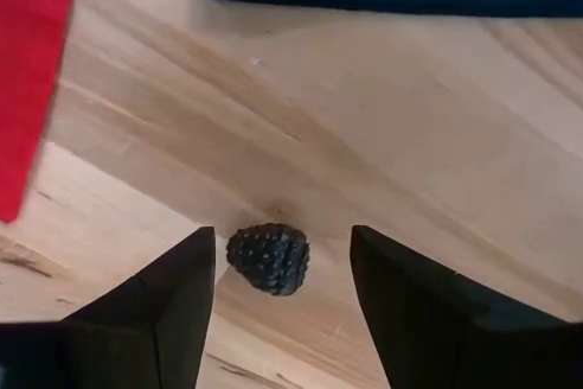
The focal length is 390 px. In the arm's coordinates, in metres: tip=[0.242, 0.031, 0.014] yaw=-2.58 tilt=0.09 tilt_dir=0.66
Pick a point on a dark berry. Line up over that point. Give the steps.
Dark berry: at (268, 256)
Spot straight below the gripper: (289, 206)
Error right in the picture ≈ -0.006 m
Error up in the picture ≈ -0.012 m
Picture right, in the arm's axes = (cos(yaw), sin(yaw)) = (cos(-2.58), sin(-2.58)) = (-0.846, -0.533)
Picture up, in the arm's axes = (-sin(yaw), cos(yaw)) = (0.533, -0.846)
Move = error right × picture right + error up × picture up = -0.006 × (-0.846, -0.533) + (-0.012) × (0.533, -0.846) = (-0.001, 0.013) m
Goal = tip + move = (0.242, 0.031) + (-0.001, 0.013) = (0.241, 0.044) m
Distance to move = √((-0.001)² + 0.013²) = 0.013 m
Lined up before moving (within 0.02 m)? 0.013 < 0.02, so yes
